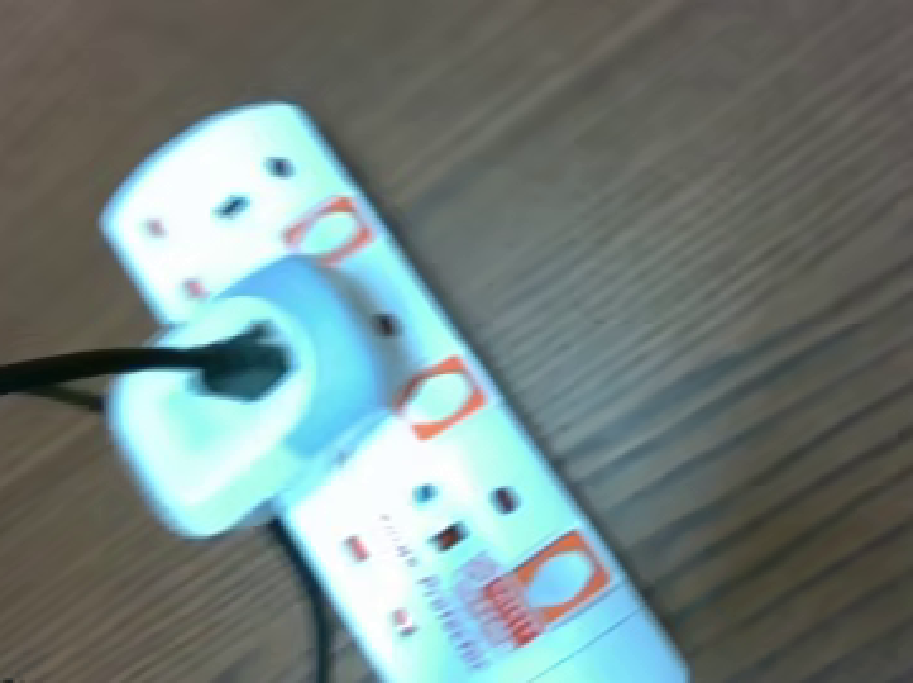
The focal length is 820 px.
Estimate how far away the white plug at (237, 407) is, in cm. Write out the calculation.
True size: about 7.1 cm
Opposite edges: (137, 479), (366, 316)
Size in the image = sqrt((366 - 137)^2 + (479 - 316)^2) = 281 px
Distance from the camera = focal length * true size / size in the image = 820 * 7.1 / 281 = 20.7 cm
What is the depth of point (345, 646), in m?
0.249
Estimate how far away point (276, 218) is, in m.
0.227
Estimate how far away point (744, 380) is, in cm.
21.8
